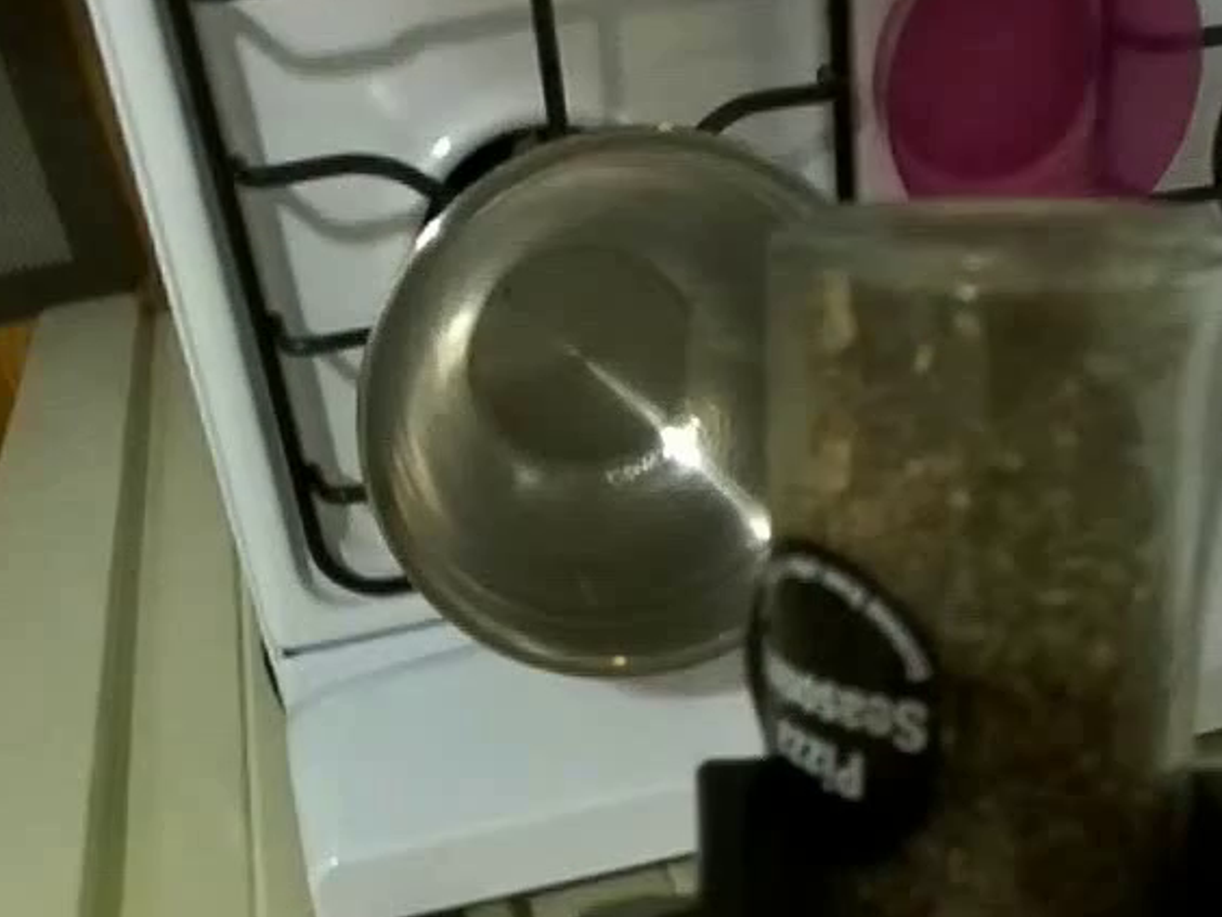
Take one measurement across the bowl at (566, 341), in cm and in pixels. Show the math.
Physical size ≈ 16.9 cm
Opposite edges: (531, 664), (617, 131)
Apparent size = √((617 - 531)² + (664 - 131)²) = 540 px
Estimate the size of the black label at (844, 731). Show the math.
Physical size ≈ 2.7 cm
Opposite edges: (839, 558), (849, 848)
Apparent size = √((849 - 839)² + (848 - 558)²) = 290 px
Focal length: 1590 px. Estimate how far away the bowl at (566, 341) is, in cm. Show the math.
Depth = focal length × physical size / apparent size = 1590 × 16.9 / 540 = 49.8 cm
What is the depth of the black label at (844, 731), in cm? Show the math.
Depth = focal length × physical size / apparent size = 1590 × 2.7 / 290 = 14.8 cm
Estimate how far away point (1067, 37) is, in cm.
59.5
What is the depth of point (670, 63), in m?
0.575
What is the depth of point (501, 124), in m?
0.571
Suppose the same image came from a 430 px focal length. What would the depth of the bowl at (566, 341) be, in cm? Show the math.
Depth = focal length × physical size / apparent size = 430 × 16.9 / 540 = 13.5 cm
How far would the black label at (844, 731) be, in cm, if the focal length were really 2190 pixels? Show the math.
Depth = focal length × physical size / apparent size = 2190 × 2.7 / 290 = 20.4 cm
